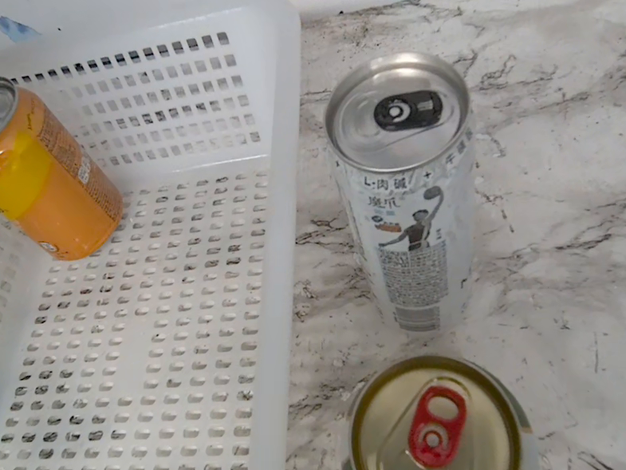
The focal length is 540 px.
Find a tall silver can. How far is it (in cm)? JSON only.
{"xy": [400, 108], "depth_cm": 19.9}
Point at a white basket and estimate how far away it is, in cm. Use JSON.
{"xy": [7, 388], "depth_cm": 35.4}
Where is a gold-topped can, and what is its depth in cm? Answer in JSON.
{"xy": [442, 461], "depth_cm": 16.7}
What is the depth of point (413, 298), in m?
0.26
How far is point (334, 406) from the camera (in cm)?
30.0
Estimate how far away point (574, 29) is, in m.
0.38
